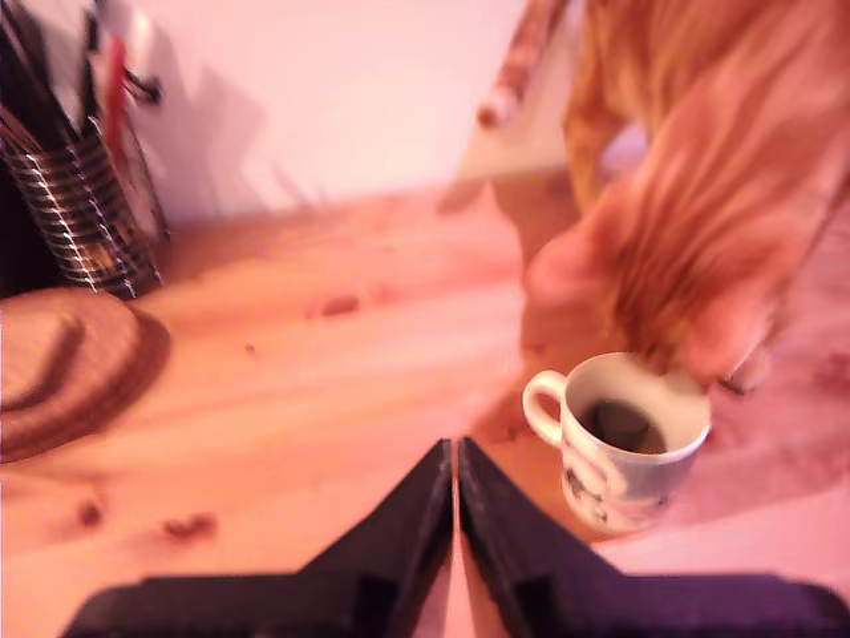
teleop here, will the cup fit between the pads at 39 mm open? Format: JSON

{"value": false}

